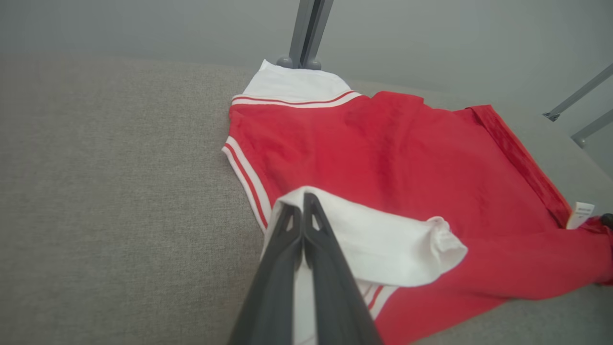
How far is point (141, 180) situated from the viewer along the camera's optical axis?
0.172m

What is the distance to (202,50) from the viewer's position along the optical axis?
1.724 feet

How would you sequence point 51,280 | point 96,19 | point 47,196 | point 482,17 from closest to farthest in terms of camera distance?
point 51,280
point 47,196
point 96,19
point 482,17

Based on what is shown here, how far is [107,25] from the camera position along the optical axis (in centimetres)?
45.1

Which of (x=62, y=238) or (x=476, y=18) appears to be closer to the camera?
(x=62, y=238)

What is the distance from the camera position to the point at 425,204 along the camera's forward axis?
218 mm

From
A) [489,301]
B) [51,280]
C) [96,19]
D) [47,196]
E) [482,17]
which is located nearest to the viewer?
[51,280]

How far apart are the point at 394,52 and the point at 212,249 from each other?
0.667m

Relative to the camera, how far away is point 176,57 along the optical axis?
52.8cm

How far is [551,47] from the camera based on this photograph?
2.079ft

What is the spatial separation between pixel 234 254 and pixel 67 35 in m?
0.636

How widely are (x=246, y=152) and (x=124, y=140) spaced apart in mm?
100

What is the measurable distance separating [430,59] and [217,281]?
29.70 inches

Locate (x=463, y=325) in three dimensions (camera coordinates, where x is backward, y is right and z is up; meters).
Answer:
(-0.175, 0.122, -0.109)

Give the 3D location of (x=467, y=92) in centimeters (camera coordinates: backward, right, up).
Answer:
(-74.8, 52.9, 29.9)

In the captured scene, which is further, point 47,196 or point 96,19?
point 96,19

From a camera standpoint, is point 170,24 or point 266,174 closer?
point 266,174

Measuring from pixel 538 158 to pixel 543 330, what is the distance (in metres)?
0.294

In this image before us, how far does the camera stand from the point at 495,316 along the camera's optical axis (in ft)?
0.606

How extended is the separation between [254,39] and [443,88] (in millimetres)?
585

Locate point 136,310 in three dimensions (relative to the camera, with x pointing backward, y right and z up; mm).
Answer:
(-129, -96, -72)

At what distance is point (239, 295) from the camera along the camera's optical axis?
14.6cm

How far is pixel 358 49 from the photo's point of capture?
59.4cm
